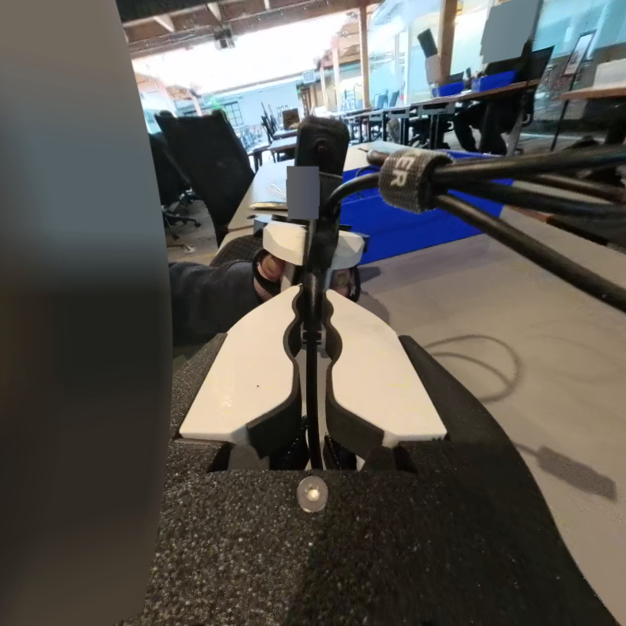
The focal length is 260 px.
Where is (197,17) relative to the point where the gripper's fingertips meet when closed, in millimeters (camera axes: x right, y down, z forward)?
(-2045, -5234, 4518)

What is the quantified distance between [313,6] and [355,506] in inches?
302.03

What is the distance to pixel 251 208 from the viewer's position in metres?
0.820

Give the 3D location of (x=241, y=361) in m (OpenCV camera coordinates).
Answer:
(-0.023, 0.015, 0.083)

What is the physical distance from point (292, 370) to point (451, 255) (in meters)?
0.393

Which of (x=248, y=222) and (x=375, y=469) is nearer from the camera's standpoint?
(x=375, y=469)

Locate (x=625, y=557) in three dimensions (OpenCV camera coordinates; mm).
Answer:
(157, 122, 132)

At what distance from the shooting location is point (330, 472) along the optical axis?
51 millimetres

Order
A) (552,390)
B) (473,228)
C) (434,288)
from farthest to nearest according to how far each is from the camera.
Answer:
1. (473,228)
2. (434,288)
3. (552,390)

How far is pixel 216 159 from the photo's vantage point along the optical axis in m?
1.189

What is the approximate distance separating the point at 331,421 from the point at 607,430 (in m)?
0.225

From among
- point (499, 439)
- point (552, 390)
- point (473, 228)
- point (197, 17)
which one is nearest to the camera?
point (499, 439)

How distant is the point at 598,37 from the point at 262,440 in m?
5.815

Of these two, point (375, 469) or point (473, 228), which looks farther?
point (473, 228)

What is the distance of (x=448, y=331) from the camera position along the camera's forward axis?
274 millimetres

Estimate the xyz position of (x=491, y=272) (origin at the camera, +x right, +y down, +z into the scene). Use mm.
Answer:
(232, -52, 342)

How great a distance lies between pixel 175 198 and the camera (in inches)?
133.32

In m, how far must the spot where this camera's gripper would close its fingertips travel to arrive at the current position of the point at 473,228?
0.396

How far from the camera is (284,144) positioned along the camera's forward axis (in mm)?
2503

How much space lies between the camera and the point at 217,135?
4.032ft

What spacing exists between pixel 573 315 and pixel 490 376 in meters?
0.124

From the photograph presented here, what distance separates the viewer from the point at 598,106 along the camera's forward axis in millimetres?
1452

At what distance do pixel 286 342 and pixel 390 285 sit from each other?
11.63 inches

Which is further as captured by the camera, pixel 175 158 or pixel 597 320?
pixel 175 158

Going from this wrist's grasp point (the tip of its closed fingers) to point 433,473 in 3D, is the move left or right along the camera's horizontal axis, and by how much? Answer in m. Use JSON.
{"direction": "right", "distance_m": 0.025}

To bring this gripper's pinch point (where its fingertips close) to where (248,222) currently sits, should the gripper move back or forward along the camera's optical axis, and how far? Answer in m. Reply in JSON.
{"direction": "forward", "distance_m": 0.555}

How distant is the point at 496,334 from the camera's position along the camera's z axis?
260 millimetres
